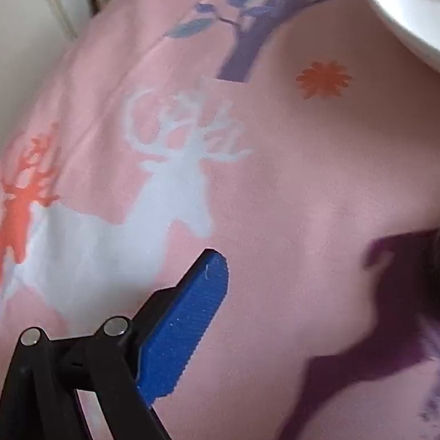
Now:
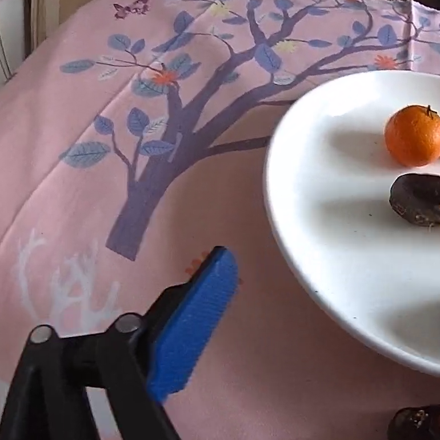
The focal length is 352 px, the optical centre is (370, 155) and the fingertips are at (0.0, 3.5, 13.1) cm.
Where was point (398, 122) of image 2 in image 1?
out of view
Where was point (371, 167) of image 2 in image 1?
out of view
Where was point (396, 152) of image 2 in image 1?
out of view
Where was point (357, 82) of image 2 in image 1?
out of view
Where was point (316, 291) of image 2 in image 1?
[435, 50]
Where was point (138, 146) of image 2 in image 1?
[241, 12]
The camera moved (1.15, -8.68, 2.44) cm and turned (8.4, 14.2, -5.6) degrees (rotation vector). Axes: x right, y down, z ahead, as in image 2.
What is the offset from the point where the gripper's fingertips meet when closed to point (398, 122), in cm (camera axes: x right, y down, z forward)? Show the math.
Match in image 1: out of view, so can't triangulate
Depth ≈ 24.2 cm
Right of the camera = (x - centre x) · depth / focal length = (398 - 370) · 24.2 / 352 = 1.9 cm
Down from the camera = (y - centre y) · depth / focal length = (122 - 155) · 24.2 / 352 = -2.3 cm
From the fingertips = (right, down, depth) - fingertips = (1.9, -2.3, 24.2) - (0.0, 3.5, 13.1) = (1.9, -5.8, 11.1) cm
Between the fingers? no
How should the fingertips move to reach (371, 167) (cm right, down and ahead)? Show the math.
Match in image 1: out of view, so can't triangulate
Depth ≈ 24.7 cm
Right of the camera = (x - centre x) · depth / focal length = (371 - 370) · 24.7 / 352 = 0.1 cm
Down from the camera = (y - centre y) · depth / focal length = (167 - 155) · 24.7 / 352 = 0.8 cm
From the fingertips = (right, down, depth) - fingertips = (0.1, 0.8, 24.7) - (0.0, 3.5, 13.1) = (0.1, -2.7, 11.6) cm
Between the fingers? no
